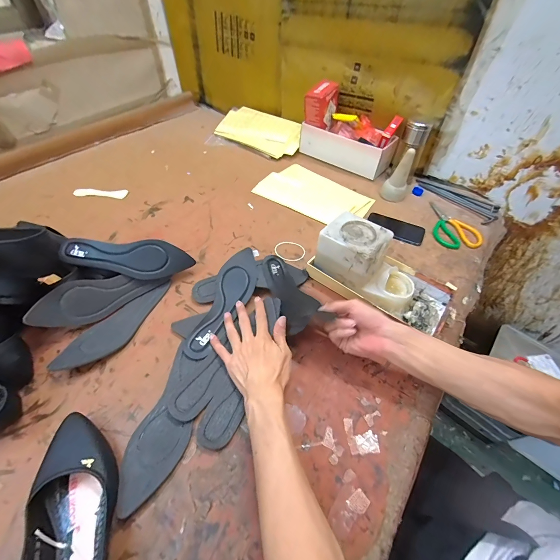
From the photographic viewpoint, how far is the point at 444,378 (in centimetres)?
39.5

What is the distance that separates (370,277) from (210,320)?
0.32m

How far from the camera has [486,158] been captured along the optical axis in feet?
2.58

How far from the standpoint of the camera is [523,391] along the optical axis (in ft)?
1.21

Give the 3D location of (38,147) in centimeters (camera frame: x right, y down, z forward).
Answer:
(-75.6, -41.4, 87.5)

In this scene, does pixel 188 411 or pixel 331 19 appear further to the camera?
pixel 331 19

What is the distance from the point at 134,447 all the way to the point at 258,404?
18.9 centimetres

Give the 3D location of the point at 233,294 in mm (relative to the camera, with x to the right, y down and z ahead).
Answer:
(-92, 28, 559)

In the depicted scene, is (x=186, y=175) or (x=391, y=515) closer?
(x=391, y=515)

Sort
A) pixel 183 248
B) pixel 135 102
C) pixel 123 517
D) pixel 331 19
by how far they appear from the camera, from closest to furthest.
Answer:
pixel 123 517, pixel 183 248, pixel 331 19, pixel 135 102

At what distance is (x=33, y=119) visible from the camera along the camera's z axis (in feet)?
2.76

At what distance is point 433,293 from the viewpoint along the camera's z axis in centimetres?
58.6

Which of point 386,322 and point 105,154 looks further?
point 105,154

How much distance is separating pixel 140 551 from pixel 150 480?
0.07m

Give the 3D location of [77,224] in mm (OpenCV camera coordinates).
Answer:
(-510, -140, 704)

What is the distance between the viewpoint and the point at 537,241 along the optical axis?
84.3cm

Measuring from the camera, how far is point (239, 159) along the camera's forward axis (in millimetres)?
942

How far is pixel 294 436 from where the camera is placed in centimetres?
41.6

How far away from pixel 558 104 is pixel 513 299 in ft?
2.02

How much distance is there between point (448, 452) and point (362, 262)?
1.314ft

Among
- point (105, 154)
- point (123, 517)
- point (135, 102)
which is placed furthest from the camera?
point (135, 102)

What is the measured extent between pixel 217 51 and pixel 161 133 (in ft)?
1.20

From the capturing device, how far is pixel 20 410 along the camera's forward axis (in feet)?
1.40
